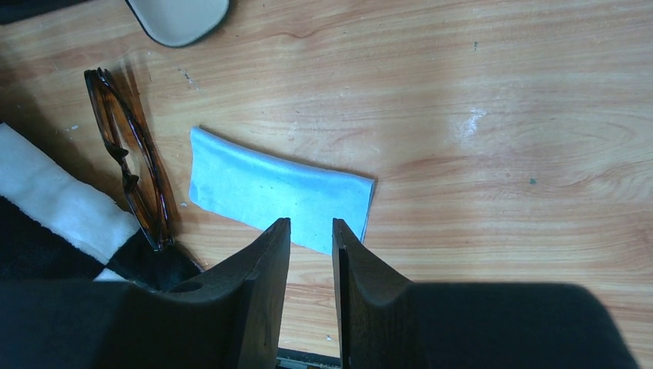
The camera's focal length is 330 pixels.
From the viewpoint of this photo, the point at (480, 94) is 18cm away.
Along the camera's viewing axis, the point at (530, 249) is 20cm out.
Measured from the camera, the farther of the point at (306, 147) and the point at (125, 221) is the point at (125, 221).
